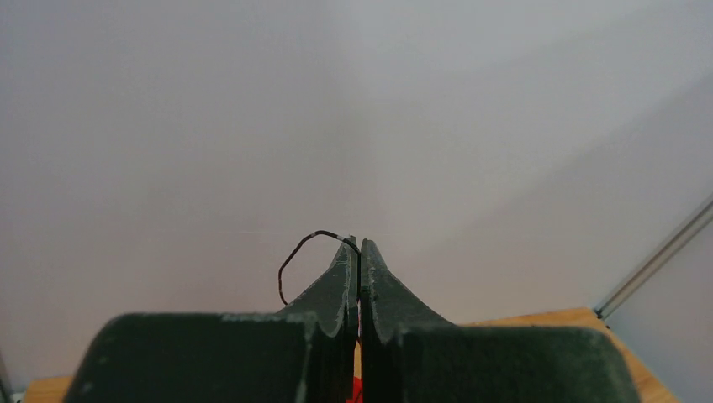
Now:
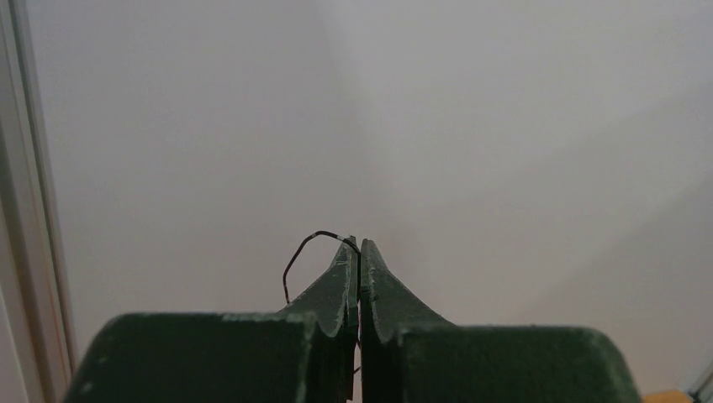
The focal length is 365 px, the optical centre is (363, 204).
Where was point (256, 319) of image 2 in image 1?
on the gripper
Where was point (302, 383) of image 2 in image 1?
on the gripper
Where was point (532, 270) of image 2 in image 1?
[484, 180]
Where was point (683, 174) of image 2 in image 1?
[637, 95]
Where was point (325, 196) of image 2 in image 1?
[273, 60]
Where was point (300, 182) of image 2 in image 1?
[243, 37]
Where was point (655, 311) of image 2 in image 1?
[584, 233]
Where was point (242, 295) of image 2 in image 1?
[171, 174]
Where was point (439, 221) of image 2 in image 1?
[398, 111]
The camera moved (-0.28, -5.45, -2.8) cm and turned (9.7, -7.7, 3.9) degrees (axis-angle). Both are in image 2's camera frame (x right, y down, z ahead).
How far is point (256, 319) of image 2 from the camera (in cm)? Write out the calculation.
In image 1: it moves with the camera, so can't triangulate
Depth by eye: about 3.4 cm
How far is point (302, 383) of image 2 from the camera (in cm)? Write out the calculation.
In image 1: it moves with the camera, so can't triangulate
Depth by eye: about 3.0 cm
